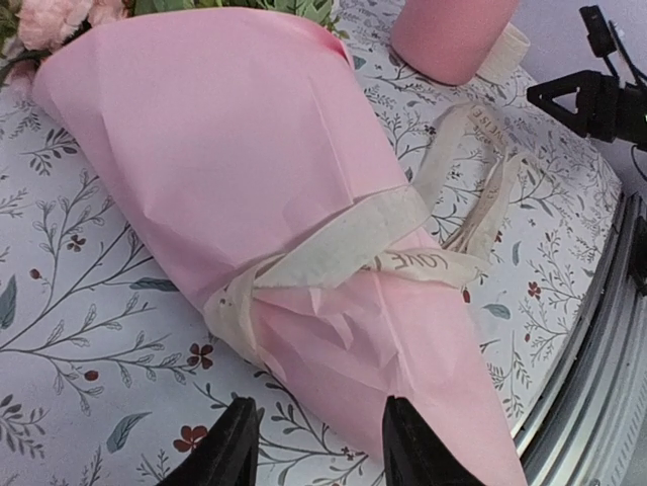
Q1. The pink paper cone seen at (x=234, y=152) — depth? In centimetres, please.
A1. 15.3 centimetres

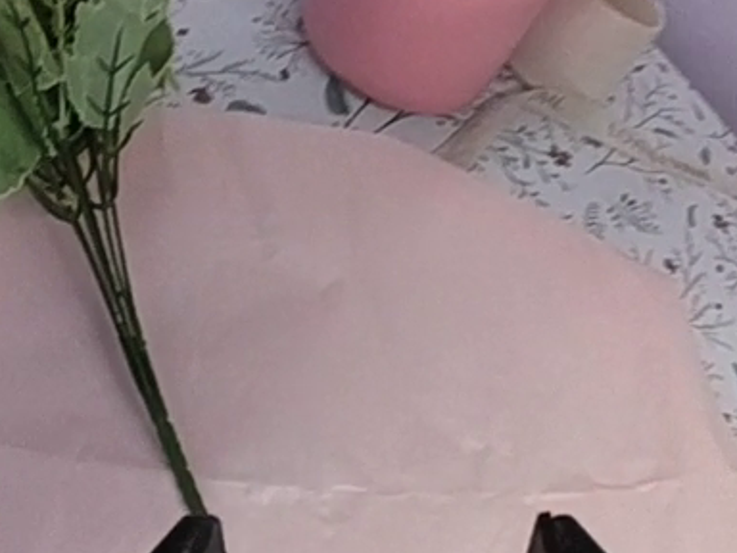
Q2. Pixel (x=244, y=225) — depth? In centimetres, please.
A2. 28.4 centimetres

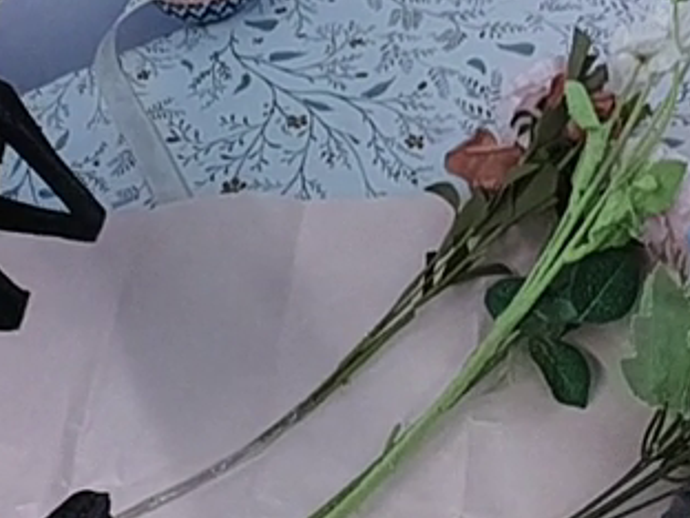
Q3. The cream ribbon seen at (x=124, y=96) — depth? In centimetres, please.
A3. 58.9 centimetres

